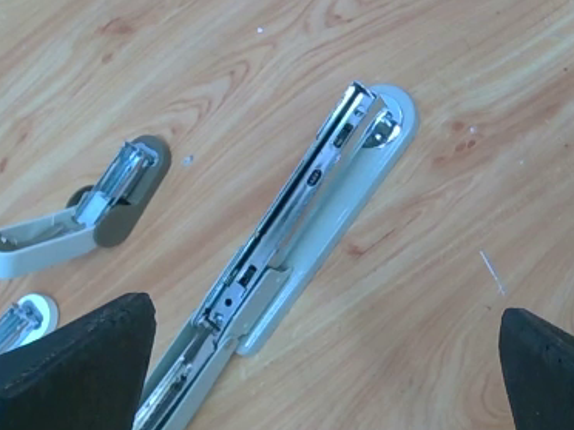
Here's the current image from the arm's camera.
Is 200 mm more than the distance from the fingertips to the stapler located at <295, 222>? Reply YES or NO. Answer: YES
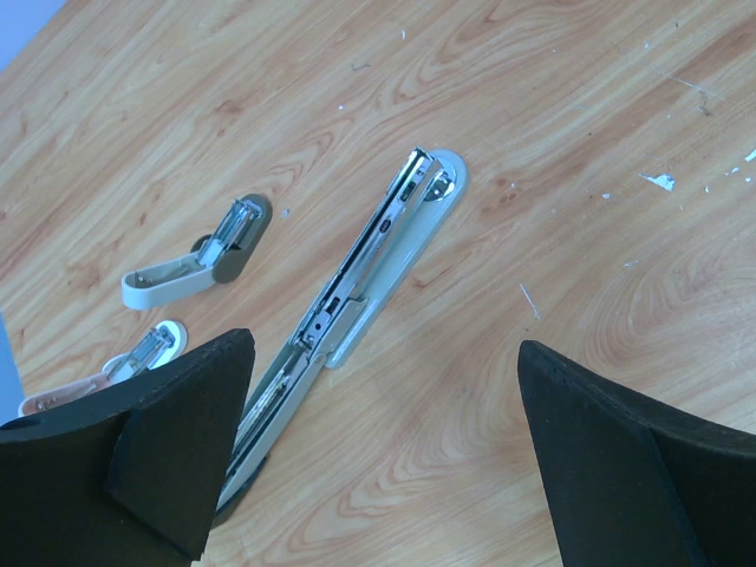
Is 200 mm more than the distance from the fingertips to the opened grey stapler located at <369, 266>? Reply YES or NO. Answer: YES
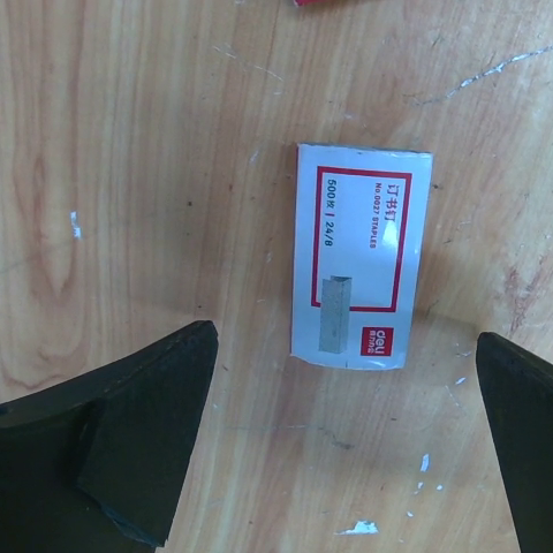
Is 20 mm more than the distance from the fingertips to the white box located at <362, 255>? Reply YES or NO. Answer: NO
